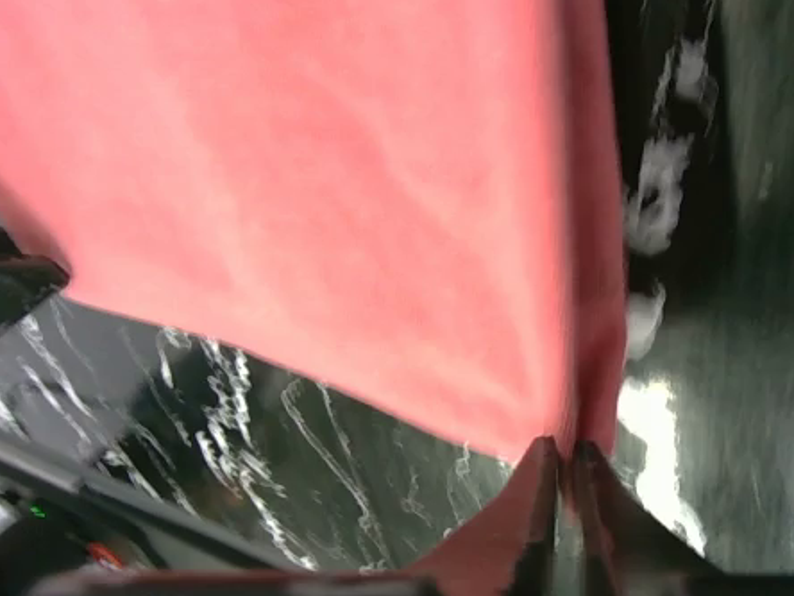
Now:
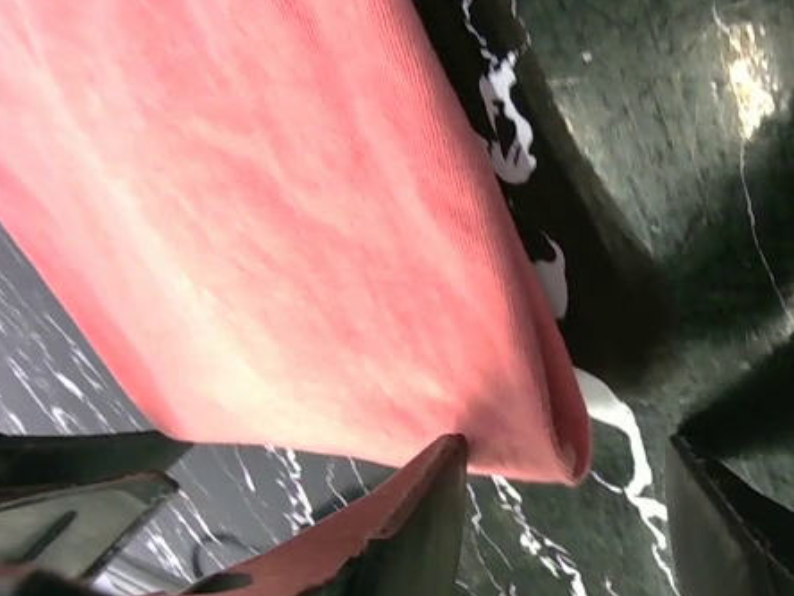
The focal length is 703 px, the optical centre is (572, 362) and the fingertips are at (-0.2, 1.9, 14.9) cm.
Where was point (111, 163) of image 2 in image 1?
[170, 62]
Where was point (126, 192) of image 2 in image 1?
[179, 96]
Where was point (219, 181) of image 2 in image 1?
[315, 125]
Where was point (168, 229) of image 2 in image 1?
[227, 150]
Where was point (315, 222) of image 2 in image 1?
[416, 205]
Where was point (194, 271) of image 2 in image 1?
[246, 198]
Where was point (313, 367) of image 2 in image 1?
[365, 331]
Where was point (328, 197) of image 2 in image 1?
[436, 191]
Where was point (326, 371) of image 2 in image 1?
[379, 339]
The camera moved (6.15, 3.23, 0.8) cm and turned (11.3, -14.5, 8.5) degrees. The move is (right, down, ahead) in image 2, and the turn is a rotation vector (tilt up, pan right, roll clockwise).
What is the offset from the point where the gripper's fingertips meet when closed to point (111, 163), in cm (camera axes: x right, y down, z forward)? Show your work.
Same point in image 1: (170, 62)
Lens distortion: small
Corrected for the turn = (170, 62) rotated by (-11.3, 14.5, -8.5) degrees = (370, 277)
Disparity in x = 370 - 111 = 259 px
Pixels from centre = 370 - 572 = -202 px
Depth = (focal length * move right - pixels from centre * move ahead) / disparity = (703 * 6.15 - (-202) * 0.8) / 259 = (4323.45 - (-161.6)) / 259 = 4485.05 / 259 = 17.3 cm
Right of the camera: about -11.5 cm
Down from the camera: about -4.9 cm
Offset = (right, down, depth) - fingertips = (-11.5, -4.9, 17.3) - (-0.2, 1.9, 14.9) = (-11.3, -6.8, 2.4) cm
Would closing now pinch that exact spot? no
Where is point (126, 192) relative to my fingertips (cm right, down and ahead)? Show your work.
Same point in image 1: (179, 96)
Lens distortion: small
Corrected for the turn = (179, 96) rotated by (-11.3, 14.5, -8.5) degrees = (379, 303)
Disparity in x = 379 - 126 = 253 px
Pixels from centre = 379 - 572 = -193 px
Depth = (focal length * move right - pixels from centre * move ahead) / disparity = (703 * 6.15 - (-193) * 0.8) / 253 = (4323.45 - (-154.4)) / 253 = 4477.85 / 253 = 17.7 cm
Right of the camera: about -11.4 cm
Down from the camera: about -4.3 cm
Offset = (right, down, depth) - fingertips = (-11.4, -4.3, 17.7) - (-0.2, 1.9, 14.9) = (-11.2, -6.2, 2.8) cm
Would closing now pinch that exact spot? no
